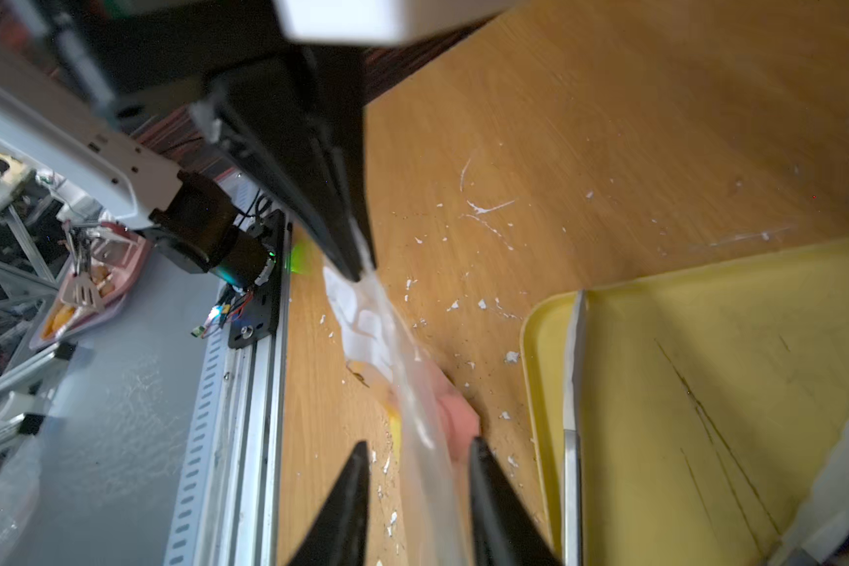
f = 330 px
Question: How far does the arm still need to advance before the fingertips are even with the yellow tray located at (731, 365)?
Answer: Estimated 86 millimetres.

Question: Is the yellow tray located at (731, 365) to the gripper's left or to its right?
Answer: Looks like right.

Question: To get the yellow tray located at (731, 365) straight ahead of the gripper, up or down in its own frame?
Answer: Shift down.

